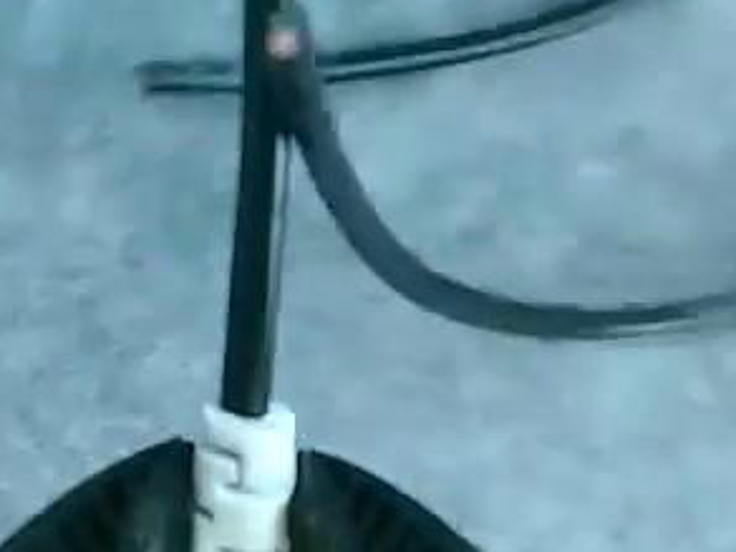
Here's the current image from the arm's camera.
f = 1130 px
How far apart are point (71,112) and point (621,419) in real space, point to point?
The real-world distance between point (71,112) and point (621,419) is approximately 10.1cm.
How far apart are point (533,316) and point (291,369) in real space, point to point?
The real-world distance between point (533,316) and point (291,369) is approximately 3.9cm.
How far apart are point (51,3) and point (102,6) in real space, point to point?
The real-world distance between point (51,3) and point (102,6) is approximately 0.7cm.
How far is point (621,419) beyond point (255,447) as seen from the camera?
Along the optical axis, point (621,419) lies beyond point (255,447) by 6.5cm.
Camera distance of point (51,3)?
Point (51,3) has a depth from the camera of 15.1cm.
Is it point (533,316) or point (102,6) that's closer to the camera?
Of point (533,316) and point (102,6), the shallower in depth is point (102,6).
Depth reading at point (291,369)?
Point (291,369) lies at roughly 17.5cm from the camera.
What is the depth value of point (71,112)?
In this image, the depth of point (71,112) is roughly 15.6cm.
